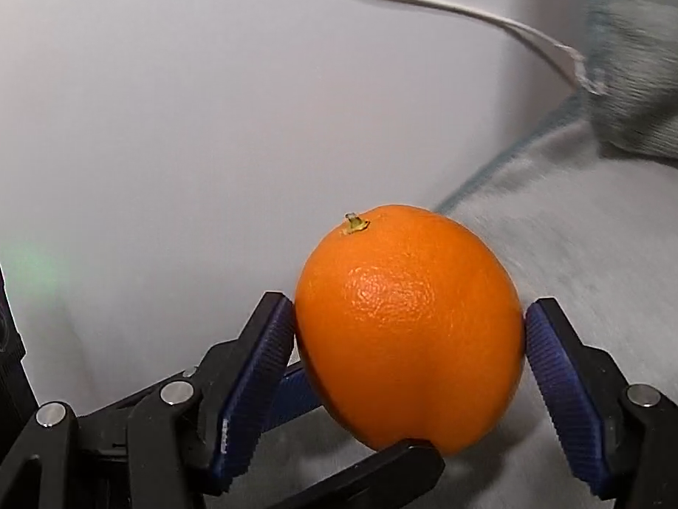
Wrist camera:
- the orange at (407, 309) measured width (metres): 0.06
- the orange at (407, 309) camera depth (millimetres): 104
